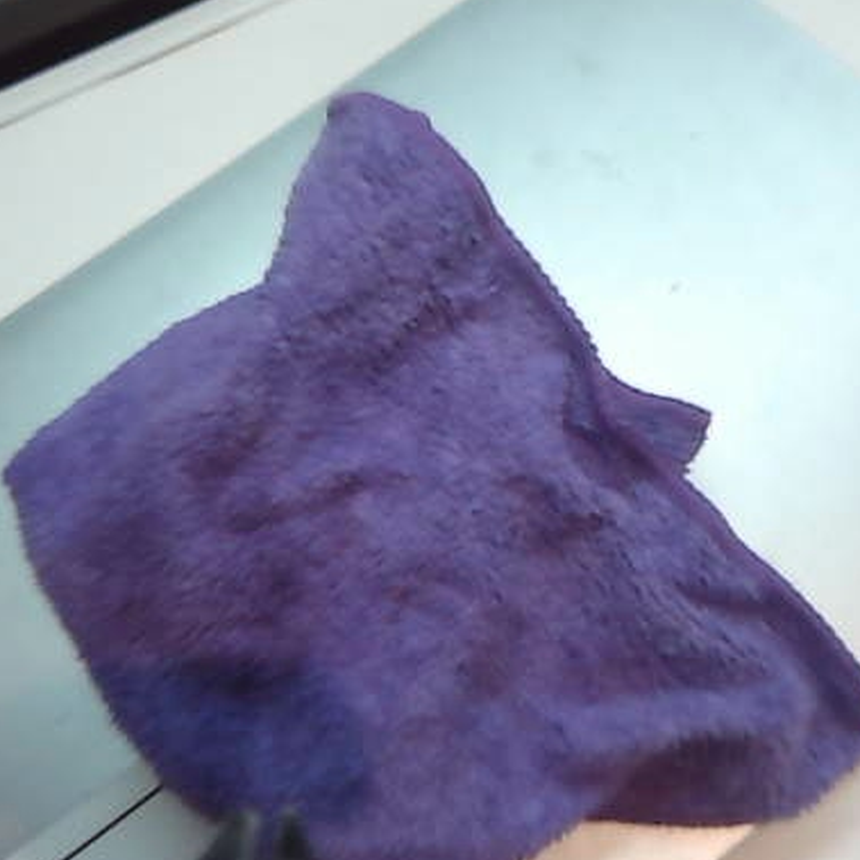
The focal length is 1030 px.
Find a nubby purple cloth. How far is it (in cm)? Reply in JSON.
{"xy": [386, 570], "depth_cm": 20.9}
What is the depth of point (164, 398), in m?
0.221
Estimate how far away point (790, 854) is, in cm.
24.0
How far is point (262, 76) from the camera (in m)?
0.353
